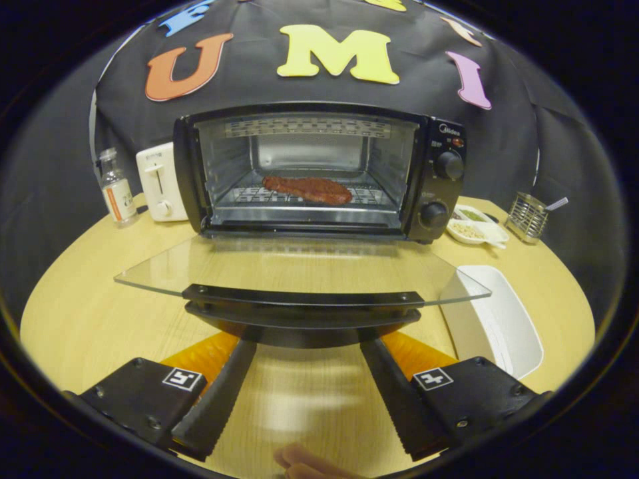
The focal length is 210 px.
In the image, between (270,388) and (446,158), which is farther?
(446,158)

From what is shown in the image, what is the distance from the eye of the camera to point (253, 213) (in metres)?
0.263

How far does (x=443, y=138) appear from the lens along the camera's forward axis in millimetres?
181

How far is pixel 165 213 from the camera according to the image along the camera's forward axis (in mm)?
292

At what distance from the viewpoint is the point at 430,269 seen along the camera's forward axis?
0.240 m

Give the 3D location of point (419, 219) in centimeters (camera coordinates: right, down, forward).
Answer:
(12.3, -2.9, 24.2)

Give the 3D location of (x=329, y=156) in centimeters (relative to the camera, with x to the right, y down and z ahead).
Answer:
(2.3, -20.0, 41.6)

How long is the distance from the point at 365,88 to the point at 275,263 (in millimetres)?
577

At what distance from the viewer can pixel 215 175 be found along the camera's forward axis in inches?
9.81

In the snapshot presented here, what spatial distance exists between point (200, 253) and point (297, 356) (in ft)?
0.629

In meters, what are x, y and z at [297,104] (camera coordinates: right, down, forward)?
(-0.020, -0.160, 0.176)

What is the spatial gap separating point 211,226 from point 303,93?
48.4cm

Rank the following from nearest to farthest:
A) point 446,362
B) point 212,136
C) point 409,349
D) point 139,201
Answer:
point 446,362 → point 409,349 → point 212,136 → point 139,201

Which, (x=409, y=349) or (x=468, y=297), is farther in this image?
(x=468, y=297)

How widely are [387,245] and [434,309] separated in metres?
0.124

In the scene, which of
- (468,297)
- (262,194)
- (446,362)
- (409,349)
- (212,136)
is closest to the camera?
(446,362)

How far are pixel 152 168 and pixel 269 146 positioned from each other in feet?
0.790

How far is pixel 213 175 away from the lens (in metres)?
0.242

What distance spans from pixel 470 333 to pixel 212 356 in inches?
7.52

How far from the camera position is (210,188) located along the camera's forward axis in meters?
0.238

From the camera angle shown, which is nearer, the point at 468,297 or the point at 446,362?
the point at 446,362

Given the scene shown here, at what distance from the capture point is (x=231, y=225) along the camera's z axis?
253mm

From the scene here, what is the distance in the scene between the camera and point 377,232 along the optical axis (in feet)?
0.846
